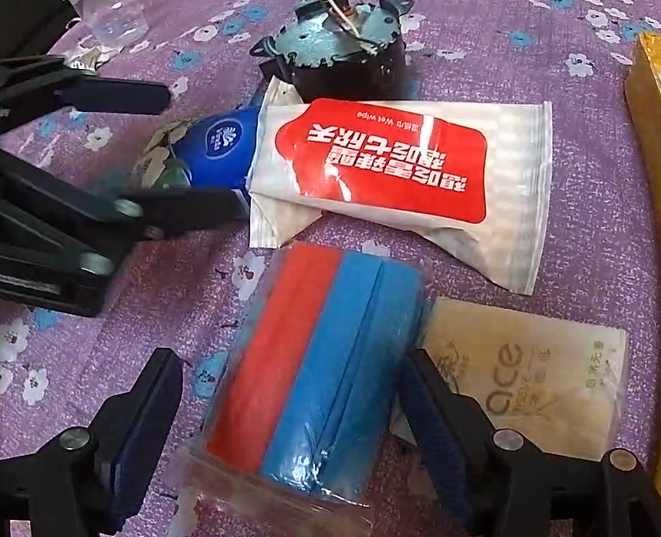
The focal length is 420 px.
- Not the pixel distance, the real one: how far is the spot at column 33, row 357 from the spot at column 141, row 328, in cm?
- 7.0 centimetres.
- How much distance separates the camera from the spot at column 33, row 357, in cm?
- 16.9 centimetres.
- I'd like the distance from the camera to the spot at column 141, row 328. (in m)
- 0.166 metres.
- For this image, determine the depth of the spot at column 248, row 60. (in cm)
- 25.8 centimetres.
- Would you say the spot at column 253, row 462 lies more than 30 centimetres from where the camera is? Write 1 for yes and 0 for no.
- 0
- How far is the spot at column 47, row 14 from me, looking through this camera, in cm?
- 89.5 centimetres.
